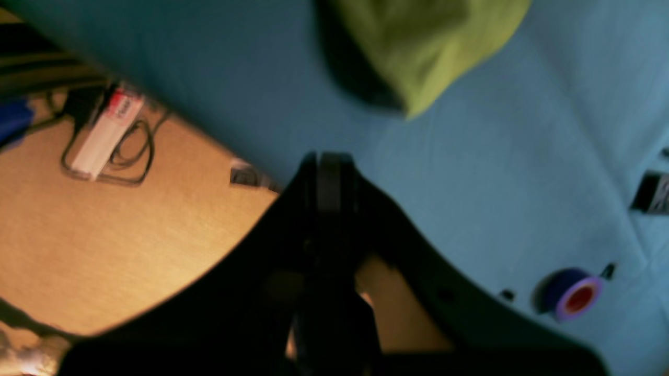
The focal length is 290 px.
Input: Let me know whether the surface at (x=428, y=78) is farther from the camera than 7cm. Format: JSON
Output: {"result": true}
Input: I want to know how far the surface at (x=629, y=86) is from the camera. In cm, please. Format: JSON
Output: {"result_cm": 21.0}
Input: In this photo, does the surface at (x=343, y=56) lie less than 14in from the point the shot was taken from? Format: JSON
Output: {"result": true}
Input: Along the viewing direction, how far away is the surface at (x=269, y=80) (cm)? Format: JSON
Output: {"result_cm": 15.2}
